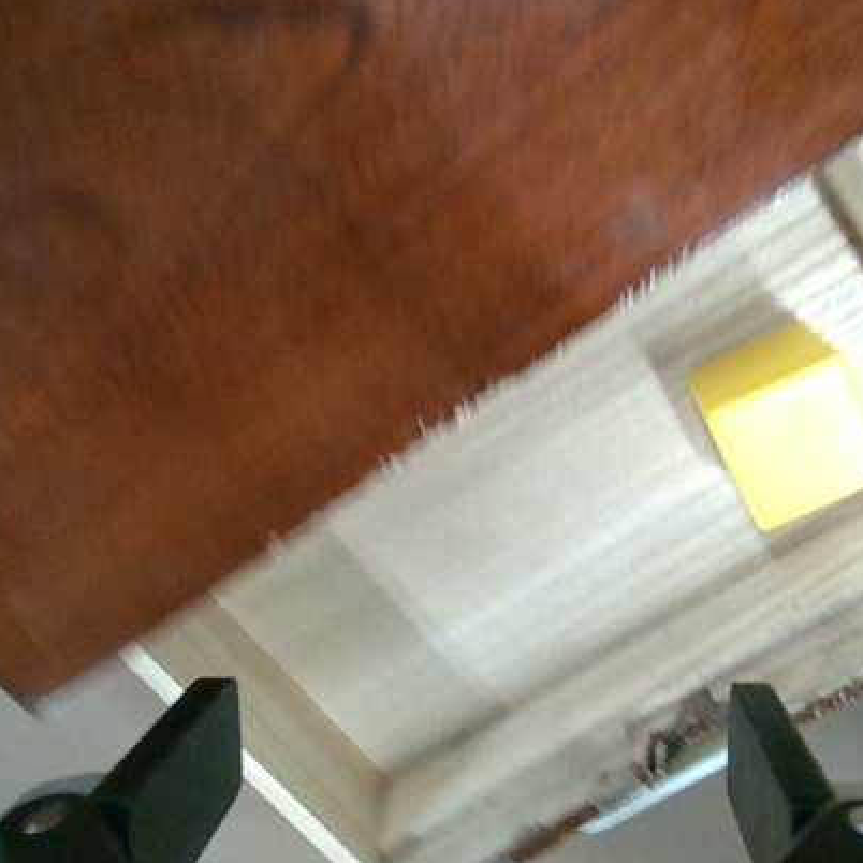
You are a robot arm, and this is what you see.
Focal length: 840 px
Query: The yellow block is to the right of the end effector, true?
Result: yes
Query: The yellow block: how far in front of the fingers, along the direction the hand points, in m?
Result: Roughly 0.118 metres.
